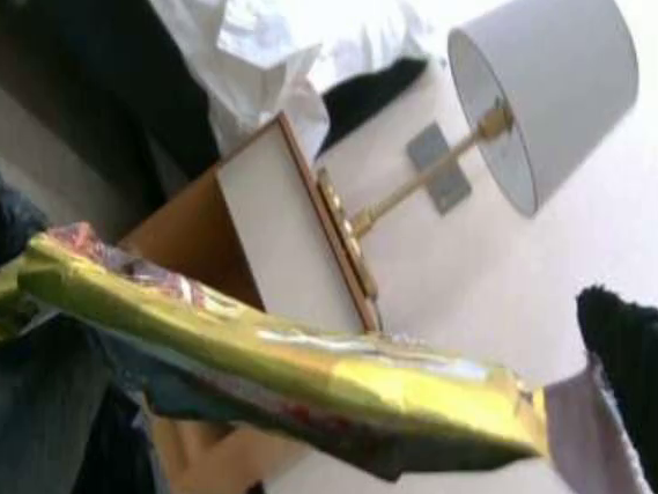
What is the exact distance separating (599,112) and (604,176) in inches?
12.71

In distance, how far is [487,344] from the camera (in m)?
1.330

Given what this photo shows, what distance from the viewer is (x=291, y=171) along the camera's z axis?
1.084 m

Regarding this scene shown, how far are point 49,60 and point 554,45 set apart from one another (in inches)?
43.60

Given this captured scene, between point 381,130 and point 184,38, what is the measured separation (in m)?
0.711

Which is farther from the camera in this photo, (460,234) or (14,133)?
(460,234)

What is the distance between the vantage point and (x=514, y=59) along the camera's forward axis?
3.501 feet

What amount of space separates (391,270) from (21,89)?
2.886 feet

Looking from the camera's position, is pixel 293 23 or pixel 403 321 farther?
pixel 403 321

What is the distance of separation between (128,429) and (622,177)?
1406mm

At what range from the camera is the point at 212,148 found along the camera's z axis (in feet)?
4.122

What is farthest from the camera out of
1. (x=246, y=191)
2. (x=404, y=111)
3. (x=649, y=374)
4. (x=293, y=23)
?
(x=404, y=111)

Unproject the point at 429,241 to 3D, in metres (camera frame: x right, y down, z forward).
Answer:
(0.252, -0.008, 1.434)

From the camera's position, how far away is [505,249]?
1391 mm

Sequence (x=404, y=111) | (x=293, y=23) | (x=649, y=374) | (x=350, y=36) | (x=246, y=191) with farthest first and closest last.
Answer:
(x=404, y=111), (x=350, y=36), (x=246, y=191), (x=293, y=23), (x=649, y=374)

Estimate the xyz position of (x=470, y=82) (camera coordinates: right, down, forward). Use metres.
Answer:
(0.299, -0.260, 1.229)

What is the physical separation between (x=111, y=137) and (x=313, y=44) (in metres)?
0.754

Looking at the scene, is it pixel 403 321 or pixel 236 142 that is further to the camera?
pixel 403 321

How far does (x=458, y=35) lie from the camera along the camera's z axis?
118.6 centimetres

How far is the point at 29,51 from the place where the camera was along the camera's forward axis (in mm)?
1234

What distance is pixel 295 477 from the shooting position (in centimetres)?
131.2

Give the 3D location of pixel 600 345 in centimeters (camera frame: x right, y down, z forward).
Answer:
(5.7, 1.6, 11.9)

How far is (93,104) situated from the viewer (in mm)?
1478
